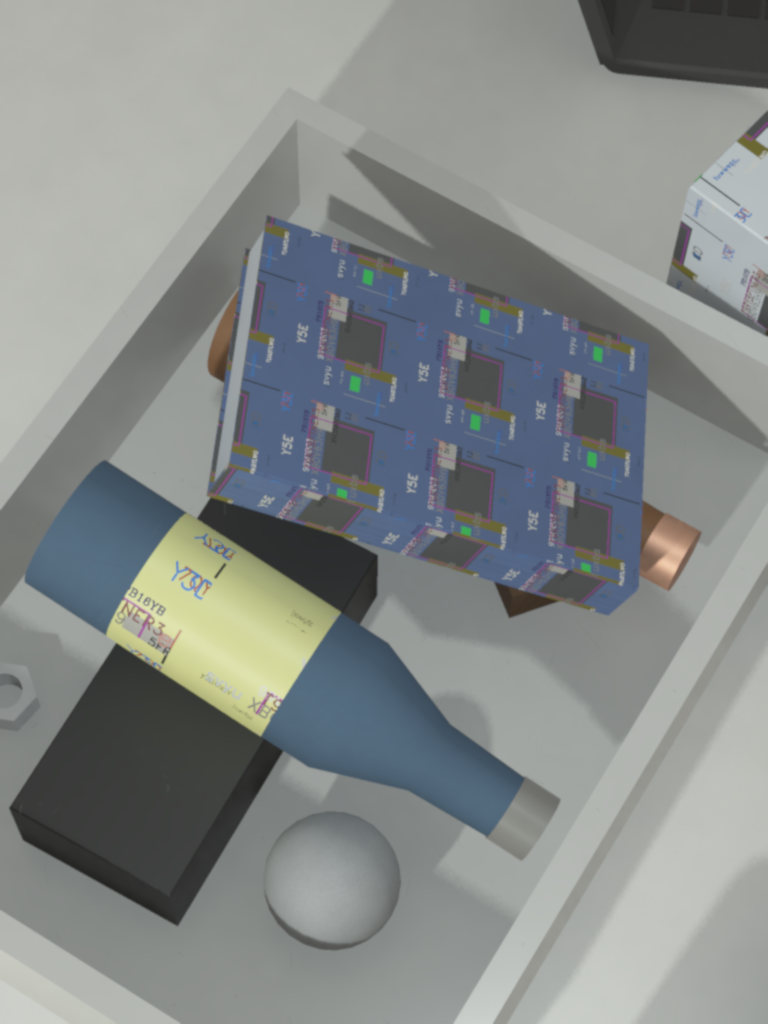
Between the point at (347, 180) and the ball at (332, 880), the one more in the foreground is the ball at (332, 880).
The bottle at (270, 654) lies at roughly 92.6 centimetres from the camera.
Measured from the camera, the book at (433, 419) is 97.3 centimetres away.
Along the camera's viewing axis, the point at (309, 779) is 101.6 centimetres out.
